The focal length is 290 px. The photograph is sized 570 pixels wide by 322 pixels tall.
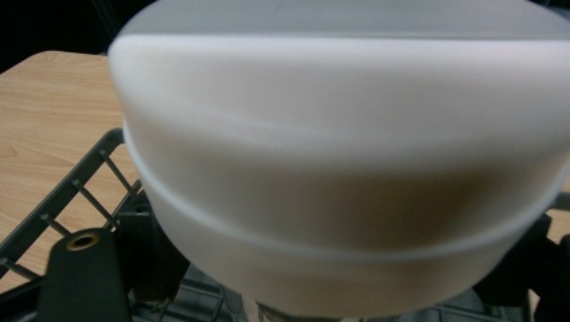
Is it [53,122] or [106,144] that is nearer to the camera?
[106,144]

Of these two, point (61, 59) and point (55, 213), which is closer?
point (55, 213)

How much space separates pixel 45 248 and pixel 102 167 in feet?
0.28

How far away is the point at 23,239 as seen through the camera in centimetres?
11.7

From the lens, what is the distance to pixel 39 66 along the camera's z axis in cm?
42.5

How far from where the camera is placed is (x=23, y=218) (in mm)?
246

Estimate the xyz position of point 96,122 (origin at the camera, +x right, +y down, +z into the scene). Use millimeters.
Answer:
(-212, -43, 327)

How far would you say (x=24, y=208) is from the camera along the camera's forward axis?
25.3 cm

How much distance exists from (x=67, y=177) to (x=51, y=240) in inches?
5.51

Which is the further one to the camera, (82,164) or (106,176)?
(106,176)

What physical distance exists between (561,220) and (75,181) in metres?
0.32

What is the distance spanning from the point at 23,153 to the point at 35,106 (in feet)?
0.29

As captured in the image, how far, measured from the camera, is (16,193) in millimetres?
265

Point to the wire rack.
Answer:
(88, 195)

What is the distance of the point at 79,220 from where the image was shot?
242 mm

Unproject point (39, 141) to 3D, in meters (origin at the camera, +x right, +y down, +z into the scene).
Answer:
(-0.263, -0.021, 0.311)

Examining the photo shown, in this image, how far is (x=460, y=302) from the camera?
6.61 inches

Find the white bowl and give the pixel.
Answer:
[336,161]

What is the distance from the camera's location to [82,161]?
138 mm
